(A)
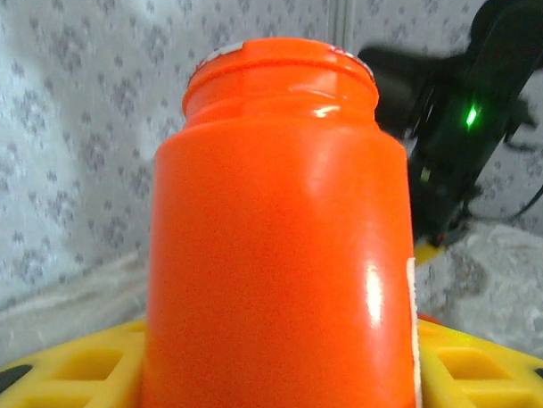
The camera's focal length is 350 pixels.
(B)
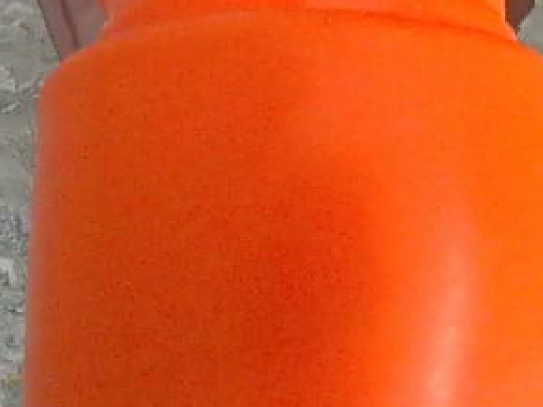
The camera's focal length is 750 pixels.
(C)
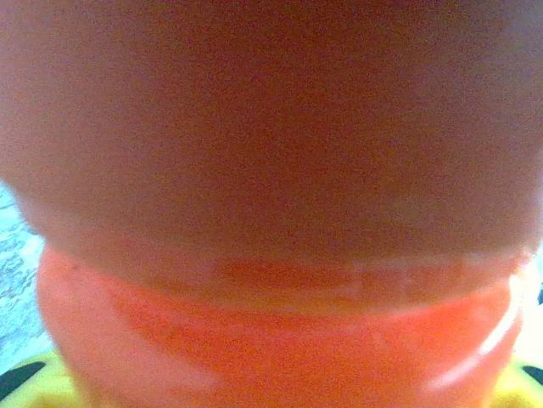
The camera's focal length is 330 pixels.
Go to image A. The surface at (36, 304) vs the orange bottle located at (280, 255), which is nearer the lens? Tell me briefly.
The orange bottle located at (280, 255), it seems.

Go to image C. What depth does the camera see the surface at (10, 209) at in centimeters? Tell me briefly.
34.7 cm or so.

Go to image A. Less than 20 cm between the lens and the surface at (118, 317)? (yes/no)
no

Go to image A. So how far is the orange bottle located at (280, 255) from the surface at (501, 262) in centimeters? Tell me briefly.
About 57.6 cm, straight-line.

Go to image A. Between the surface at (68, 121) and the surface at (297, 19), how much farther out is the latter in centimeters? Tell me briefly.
Approximately 23.5 cm.

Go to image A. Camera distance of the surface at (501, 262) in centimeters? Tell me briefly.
51.0 cm, roughly.

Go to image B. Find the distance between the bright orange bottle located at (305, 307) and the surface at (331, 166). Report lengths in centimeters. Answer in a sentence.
I'd say 1.0 cm.

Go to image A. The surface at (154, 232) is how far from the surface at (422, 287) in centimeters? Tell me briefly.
Looks like 47.5 cm.

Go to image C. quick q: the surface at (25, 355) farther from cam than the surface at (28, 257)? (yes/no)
no

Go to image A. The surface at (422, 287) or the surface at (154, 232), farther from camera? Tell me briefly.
The surface at (422, 287).

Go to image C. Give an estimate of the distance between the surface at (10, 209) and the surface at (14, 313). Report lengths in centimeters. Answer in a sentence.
I get 12.7 cm.

